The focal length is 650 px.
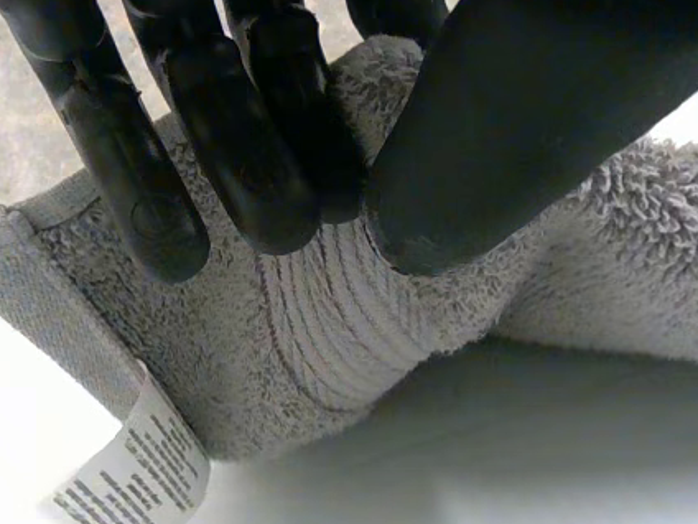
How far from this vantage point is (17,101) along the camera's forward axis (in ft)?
2.168

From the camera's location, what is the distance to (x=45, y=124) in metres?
0.673

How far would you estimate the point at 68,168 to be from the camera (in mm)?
691

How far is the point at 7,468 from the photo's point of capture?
0.948ft

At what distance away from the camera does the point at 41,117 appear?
0.671 meters

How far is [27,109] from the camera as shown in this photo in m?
0.665

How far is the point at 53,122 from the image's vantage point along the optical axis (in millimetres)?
674

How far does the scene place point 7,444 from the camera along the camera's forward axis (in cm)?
30.8
